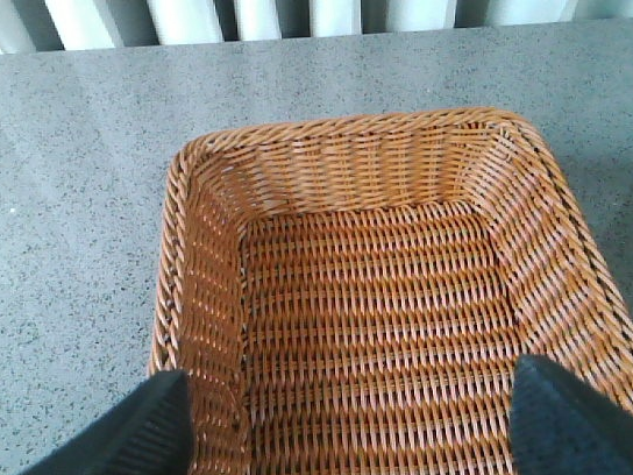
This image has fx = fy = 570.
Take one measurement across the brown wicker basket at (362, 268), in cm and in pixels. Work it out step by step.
Actual span ≈ 24.2 cm
Edge pixels: (151, 359), (631, 322)
Span in the image = √((631 - 151)² + (359 - 322)²) = 481 px
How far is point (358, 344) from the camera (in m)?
0.348
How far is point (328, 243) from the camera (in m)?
0.392
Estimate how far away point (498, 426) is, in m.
0.320
